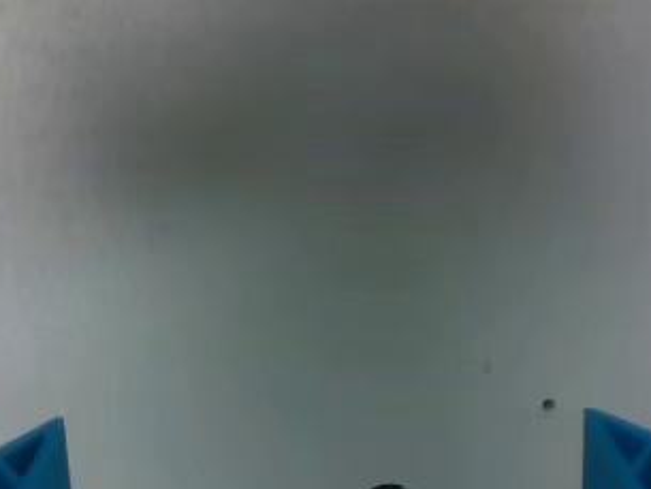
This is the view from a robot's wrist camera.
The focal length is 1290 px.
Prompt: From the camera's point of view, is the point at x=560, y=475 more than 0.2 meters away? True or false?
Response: True

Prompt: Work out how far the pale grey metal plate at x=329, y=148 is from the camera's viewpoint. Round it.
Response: 0.34 meters

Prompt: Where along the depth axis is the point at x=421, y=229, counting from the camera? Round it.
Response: 0.35 meters

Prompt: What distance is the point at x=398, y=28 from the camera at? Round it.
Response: 0.33 meters

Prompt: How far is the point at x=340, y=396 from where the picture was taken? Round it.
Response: 0.36 meters

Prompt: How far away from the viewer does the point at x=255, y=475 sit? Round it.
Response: 0.37 meters

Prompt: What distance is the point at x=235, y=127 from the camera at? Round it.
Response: 0.33 meters

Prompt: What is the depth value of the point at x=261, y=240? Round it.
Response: 0.35 meters

